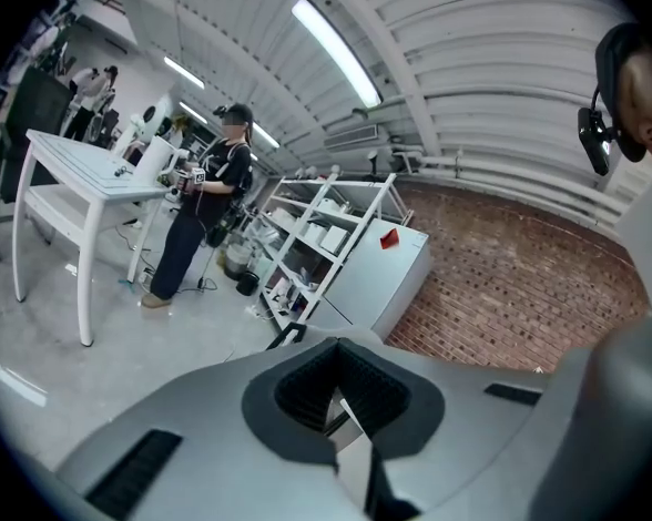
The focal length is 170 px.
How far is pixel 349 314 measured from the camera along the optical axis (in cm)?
126.7

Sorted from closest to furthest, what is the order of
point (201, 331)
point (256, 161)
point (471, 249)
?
point (201, 331) → point (471, 249) → point (256, 161)

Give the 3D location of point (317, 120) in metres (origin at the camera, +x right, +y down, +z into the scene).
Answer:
(-0.181, -2.526, 2.494)

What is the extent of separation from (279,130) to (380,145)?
286.2cm

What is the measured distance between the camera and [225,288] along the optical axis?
6.318 ft

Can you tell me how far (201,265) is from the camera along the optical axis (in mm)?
1989

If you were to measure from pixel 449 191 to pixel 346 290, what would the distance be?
1786mm

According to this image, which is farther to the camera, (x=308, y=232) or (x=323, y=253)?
(x=308, y=232)

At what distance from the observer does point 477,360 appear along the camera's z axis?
96.3 centimetres

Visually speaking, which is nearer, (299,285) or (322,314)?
(322,314)

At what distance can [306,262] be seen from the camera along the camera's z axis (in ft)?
6.784

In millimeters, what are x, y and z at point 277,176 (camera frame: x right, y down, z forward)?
(-1807, -3086, 5726)

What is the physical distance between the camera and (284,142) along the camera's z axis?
3.916 m

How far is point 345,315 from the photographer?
1.288 m

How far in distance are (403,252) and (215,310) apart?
1.751 meters

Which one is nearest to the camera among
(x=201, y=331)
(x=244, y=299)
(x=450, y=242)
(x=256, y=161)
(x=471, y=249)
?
(x=201, y=331)

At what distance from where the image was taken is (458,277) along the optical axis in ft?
4.381

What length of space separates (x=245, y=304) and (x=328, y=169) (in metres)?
3.578

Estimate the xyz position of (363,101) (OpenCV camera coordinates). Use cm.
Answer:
(35.8, -163.1, 129.6)

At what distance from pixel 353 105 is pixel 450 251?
2295 mm

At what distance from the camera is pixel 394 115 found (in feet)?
5.328

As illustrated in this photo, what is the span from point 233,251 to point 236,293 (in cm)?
59.2

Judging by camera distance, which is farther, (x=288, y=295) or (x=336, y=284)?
(x=288, y=295)
